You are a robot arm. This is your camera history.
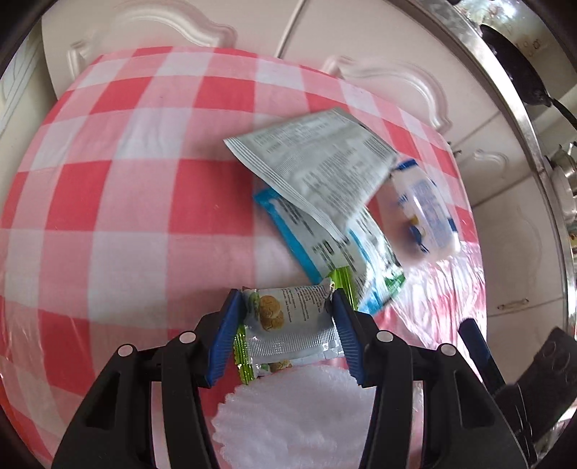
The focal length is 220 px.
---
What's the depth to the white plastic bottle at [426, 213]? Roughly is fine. I'd estimate 16 centimeters.
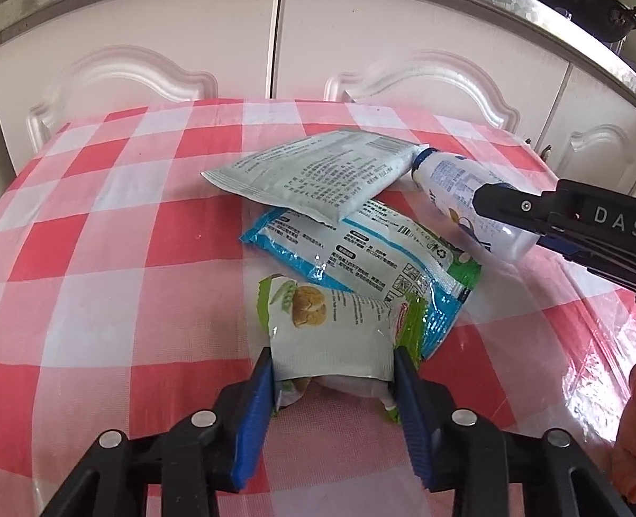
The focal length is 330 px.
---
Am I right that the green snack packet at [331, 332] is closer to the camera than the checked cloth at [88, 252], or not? yes
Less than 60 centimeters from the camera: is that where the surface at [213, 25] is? yes
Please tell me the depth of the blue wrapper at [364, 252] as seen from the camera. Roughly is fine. 15 centimeters or so.
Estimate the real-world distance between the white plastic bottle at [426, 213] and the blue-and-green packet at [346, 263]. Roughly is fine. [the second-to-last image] About 9 centimeters.
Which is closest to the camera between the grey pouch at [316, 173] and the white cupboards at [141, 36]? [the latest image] The grey pouch is nearer the lens.
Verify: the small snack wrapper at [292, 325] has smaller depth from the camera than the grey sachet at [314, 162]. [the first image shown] yes
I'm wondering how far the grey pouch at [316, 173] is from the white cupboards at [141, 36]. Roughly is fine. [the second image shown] Straight line: 29 centimeters.
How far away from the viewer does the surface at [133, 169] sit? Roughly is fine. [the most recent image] Around 22 centimeters.
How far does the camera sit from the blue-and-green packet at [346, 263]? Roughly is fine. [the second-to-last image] Maybe 14 centimeters.
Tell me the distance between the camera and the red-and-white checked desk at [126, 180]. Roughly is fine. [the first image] It's roughly 12 centimeters from the lens.
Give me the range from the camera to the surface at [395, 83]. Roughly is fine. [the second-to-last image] I'd estimate 25 centimeters.
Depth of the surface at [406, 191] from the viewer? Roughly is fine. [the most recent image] Its depth is about 23 centimeters.
